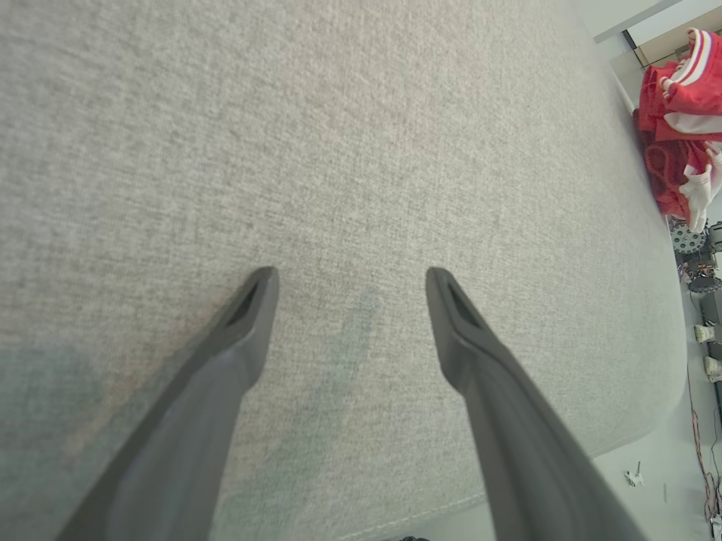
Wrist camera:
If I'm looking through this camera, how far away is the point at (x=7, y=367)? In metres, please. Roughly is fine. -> Roughly 0.06 m
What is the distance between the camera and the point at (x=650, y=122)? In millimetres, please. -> Roughly 377 mm
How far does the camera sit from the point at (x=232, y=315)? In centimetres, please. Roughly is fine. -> Roughly 8 cm
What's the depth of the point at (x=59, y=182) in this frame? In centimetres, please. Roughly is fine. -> Roughly 7 cm
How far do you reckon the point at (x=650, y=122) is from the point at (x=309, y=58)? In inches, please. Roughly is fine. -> Roughly 17 in
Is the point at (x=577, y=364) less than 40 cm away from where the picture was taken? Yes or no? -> Yes
